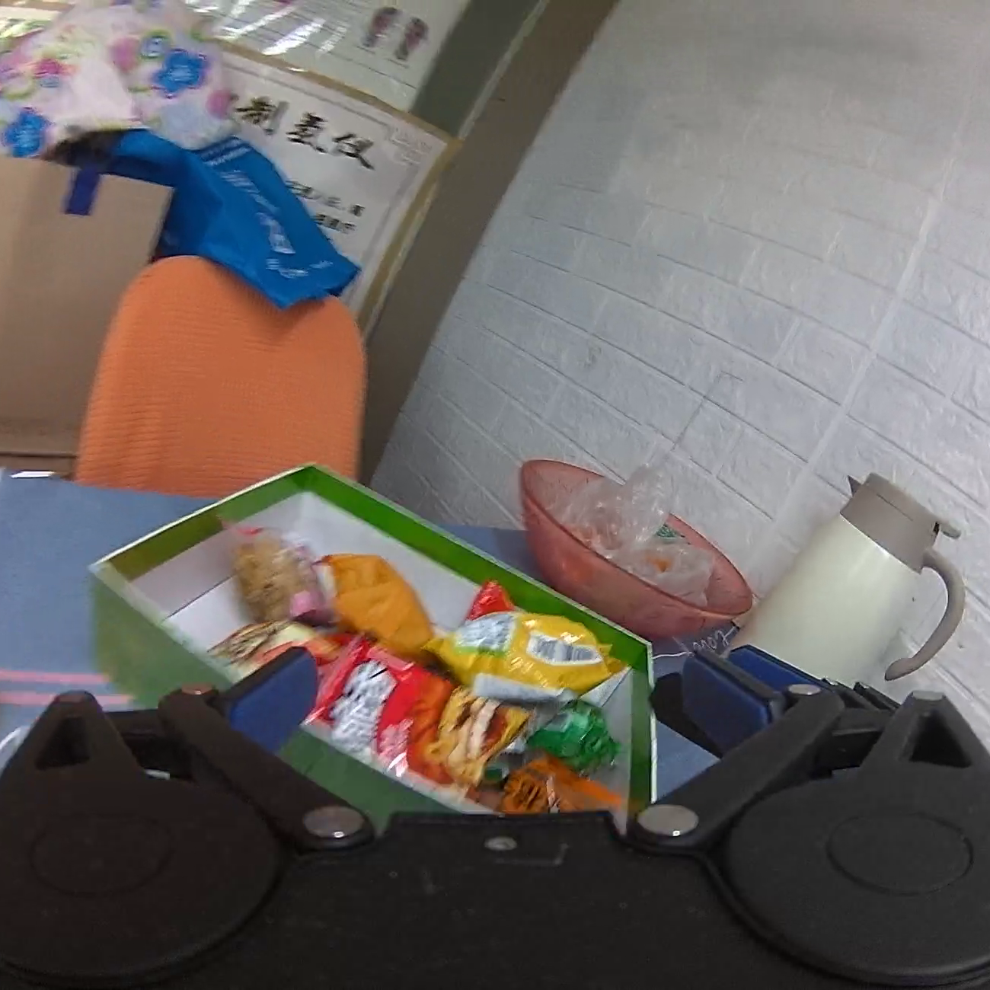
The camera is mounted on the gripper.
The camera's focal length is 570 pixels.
**Question:** Which direction of camera yaw, right or left, would take the white jug farther from the middle of the image?
**Answer:** Left.

**Question:** If the yellow packet at (x=522, y=647) and the white jug got mixed up and traded places, where would the yellow packet at (x=522, y=647) sit relative to the white jug afterward, left or right?
**Answer:** Right.

